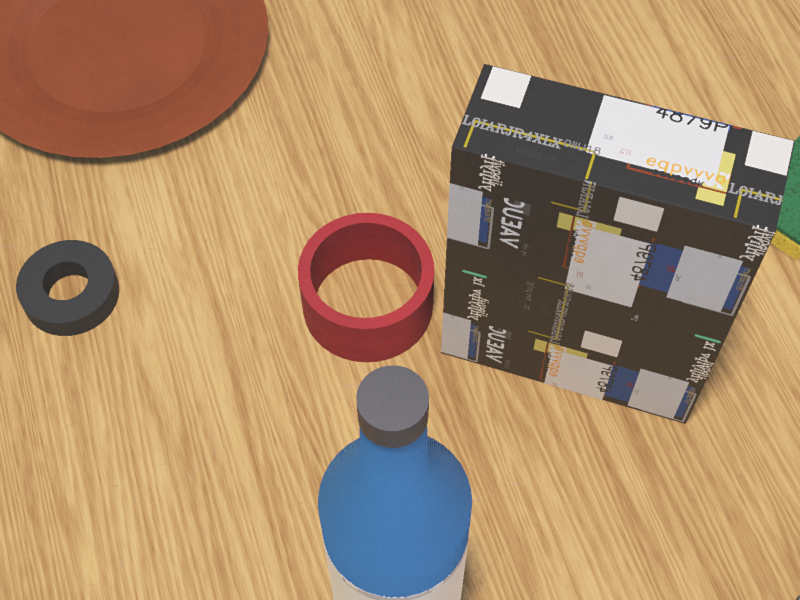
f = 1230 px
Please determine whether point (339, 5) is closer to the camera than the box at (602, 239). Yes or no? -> No.
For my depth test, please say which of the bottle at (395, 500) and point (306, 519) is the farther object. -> Point (306, 519).
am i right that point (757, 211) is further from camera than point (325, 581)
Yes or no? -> No.
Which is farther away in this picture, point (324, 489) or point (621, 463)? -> Point (621, 463).
